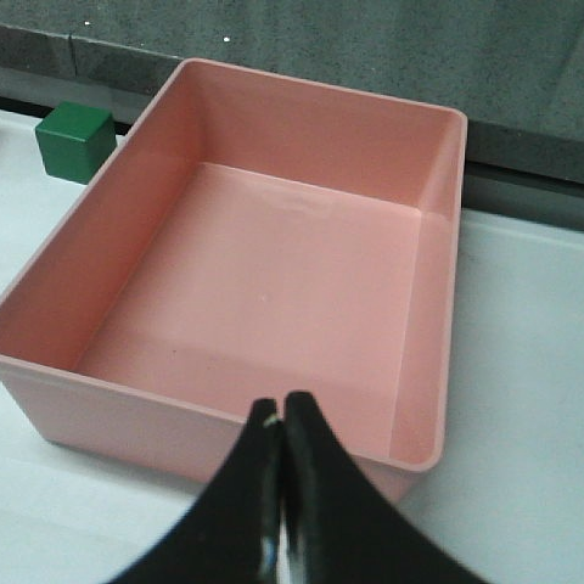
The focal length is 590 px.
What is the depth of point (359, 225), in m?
0.519
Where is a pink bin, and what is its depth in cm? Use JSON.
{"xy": [260, 248], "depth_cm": 48.9}
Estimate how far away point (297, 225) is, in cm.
51.2
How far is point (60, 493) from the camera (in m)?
0.342
